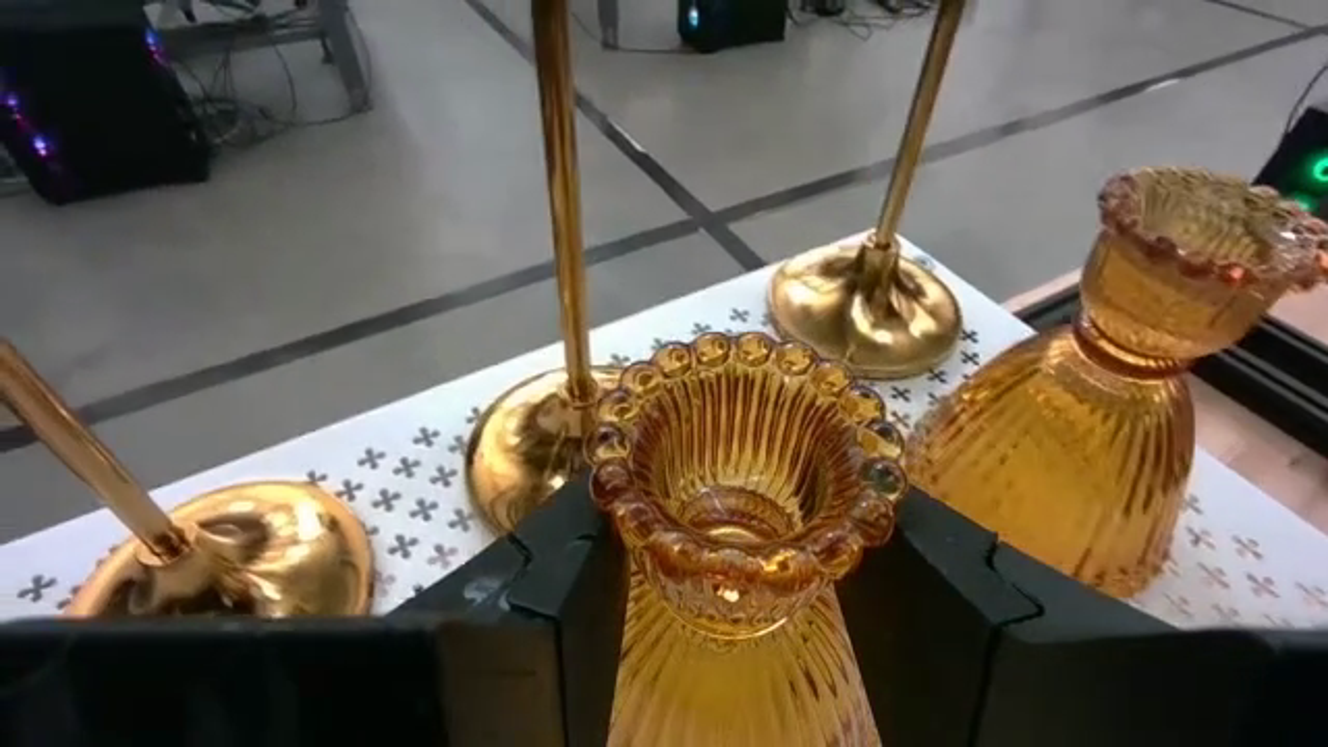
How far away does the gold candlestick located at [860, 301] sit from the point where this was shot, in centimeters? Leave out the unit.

22.3

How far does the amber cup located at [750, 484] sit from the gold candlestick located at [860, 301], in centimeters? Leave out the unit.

14.1

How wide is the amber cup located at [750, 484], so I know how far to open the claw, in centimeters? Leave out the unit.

3.6

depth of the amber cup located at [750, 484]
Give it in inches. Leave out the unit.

3.9

